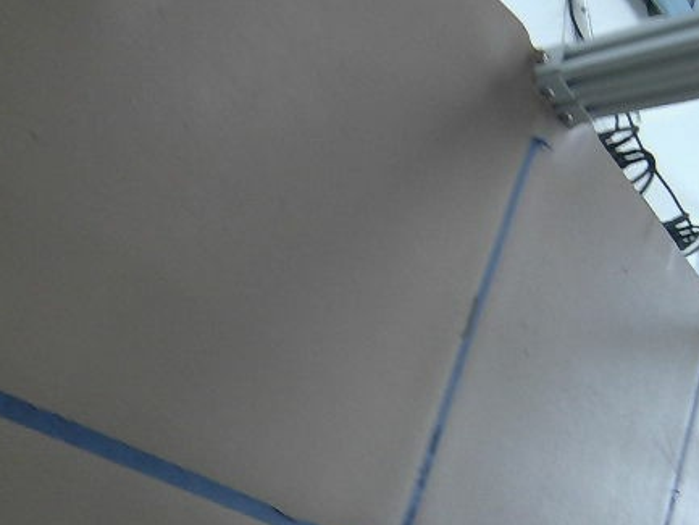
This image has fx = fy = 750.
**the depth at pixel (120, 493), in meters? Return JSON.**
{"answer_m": 0.34}

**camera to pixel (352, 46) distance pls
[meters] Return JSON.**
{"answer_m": 0.46}

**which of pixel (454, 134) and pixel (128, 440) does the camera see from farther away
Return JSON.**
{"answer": "pixel (454, 134)"}

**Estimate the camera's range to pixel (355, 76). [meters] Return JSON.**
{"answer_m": 0.46}

